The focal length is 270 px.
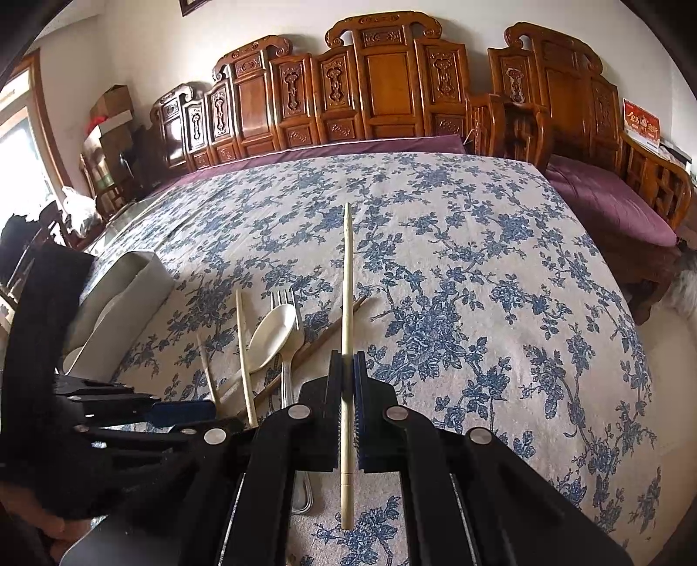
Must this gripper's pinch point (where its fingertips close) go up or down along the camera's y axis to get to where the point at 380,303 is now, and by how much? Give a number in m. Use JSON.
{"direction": "up", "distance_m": 0.028}

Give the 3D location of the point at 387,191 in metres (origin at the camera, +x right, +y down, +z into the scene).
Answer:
(0.061, -0.156, 0.383)

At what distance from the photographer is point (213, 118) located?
46.47 inches

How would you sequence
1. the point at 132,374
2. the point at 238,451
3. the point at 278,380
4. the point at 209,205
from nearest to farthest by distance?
the point at 238,451 → the point at 278,380 → the point at 132,374 → the point at 209,205

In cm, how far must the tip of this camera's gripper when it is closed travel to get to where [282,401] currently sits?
7.9

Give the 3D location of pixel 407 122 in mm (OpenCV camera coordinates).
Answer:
(262, -738, 966)

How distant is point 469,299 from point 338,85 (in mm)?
1208

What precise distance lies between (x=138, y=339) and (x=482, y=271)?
39.1 centimetres

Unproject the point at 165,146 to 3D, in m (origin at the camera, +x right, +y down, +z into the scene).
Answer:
(-1.295, -1.055, 1.366)

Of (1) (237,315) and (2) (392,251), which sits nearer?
(1) (237,315)

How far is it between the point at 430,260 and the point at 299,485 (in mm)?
227

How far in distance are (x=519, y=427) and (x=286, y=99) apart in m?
1.441

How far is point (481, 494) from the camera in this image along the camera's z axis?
0.146 feet

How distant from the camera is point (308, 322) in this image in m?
0.229

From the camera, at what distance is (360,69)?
87.6cm

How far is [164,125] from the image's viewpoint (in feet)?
4.179

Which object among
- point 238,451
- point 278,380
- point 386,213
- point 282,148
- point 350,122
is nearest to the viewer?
point 238,451

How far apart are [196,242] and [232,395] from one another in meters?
0.298

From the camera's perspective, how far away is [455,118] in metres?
0.887

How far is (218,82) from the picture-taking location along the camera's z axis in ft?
3.409

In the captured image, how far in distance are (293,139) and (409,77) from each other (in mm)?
634

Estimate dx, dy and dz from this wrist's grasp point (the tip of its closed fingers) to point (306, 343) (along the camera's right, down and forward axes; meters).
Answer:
(-0.034, 0.004, 0.085)

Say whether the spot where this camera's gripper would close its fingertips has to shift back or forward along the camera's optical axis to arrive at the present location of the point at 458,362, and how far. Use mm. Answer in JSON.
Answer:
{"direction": "forward", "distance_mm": 49}

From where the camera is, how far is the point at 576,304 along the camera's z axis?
18.5cm

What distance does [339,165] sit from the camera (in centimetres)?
50.6

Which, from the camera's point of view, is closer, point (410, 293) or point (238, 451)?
point (238, 451)

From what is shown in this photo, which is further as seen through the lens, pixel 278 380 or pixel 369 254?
pixel 369 254
